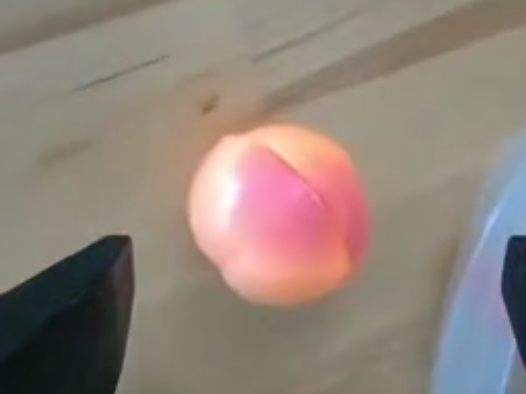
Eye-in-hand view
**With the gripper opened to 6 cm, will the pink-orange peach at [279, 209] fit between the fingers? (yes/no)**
Yes

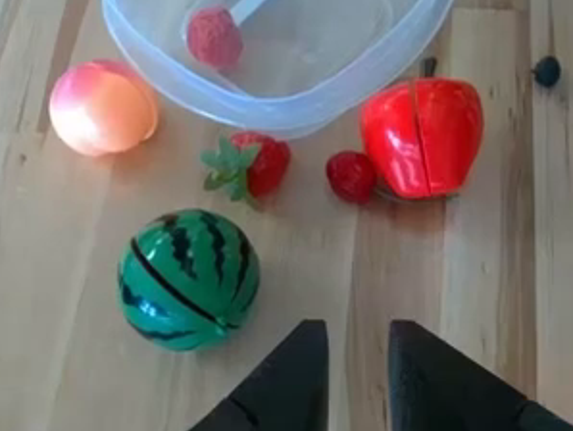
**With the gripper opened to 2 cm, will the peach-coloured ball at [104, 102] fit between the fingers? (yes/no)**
No

